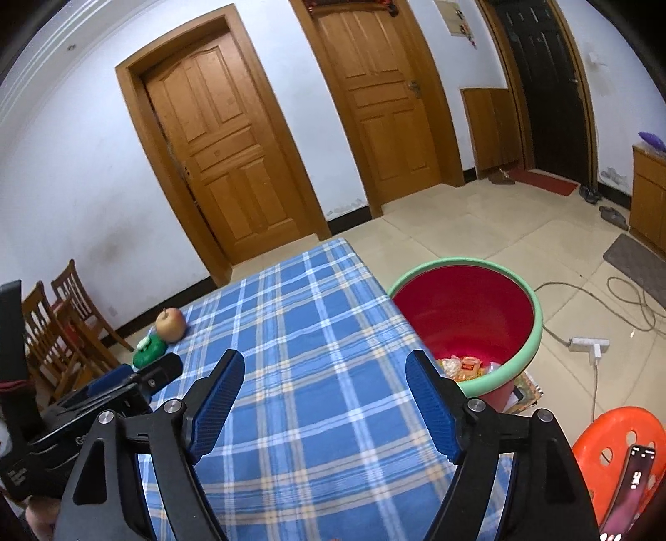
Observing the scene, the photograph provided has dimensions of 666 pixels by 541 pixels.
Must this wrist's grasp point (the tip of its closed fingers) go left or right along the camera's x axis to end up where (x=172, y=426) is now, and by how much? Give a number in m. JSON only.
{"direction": "left", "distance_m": 0.049}

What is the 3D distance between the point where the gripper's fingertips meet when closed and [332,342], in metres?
0.198

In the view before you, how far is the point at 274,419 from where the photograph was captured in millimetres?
254

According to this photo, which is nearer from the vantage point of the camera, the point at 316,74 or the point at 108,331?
the point at 316,74

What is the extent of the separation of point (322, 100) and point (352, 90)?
385 mm

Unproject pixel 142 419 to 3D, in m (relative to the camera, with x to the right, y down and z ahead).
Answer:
(-0.064, 0.047, 0.063)

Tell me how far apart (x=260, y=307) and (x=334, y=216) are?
1563 millimetres

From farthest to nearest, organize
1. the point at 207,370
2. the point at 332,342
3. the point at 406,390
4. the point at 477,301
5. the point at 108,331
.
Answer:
the point at 108,331
the point at 477,301
the point at 207,370
the point at 332,342
the point at 406,390

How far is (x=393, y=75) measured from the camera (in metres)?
1.566

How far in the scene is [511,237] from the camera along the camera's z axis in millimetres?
1200

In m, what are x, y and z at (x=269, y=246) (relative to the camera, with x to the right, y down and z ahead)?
(-0.492, -0.327, 2.120)

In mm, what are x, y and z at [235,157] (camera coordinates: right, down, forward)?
(-703, -973, 1708)

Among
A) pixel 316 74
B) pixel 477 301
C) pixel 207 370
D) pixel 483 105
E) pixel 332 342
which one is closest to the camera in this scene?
pixel 332 342

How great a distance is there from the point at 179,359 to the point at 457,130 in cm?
243.1

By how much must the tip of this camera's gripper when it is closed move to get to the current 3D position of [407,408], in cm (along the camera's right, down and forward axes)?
(7.4, 8.1, 8.7)

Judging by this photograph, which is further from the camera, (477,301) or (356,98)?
(356,98)

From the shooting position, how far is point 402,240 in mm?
1575

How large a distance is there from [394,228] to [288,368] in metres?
1.594

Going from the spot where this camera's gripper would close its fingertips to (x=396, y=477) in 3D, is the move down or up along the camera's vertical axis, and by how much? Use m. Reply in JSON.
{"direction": "down", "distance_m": 0.124}

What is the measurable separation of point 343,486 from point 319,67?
200.6 centimetres

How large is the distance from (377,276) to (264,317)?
1017 mm

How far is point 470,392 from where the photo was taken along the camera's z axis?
21.6cm

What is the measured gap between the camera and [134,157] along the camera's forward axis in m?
1.262

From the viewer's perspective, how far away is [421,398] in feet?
0.303

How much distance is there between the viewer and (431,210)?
1.778 meters

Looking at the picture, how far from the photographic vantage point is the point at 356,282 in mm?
410

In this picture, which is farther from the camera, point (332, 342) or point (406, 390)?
point (332, 342)
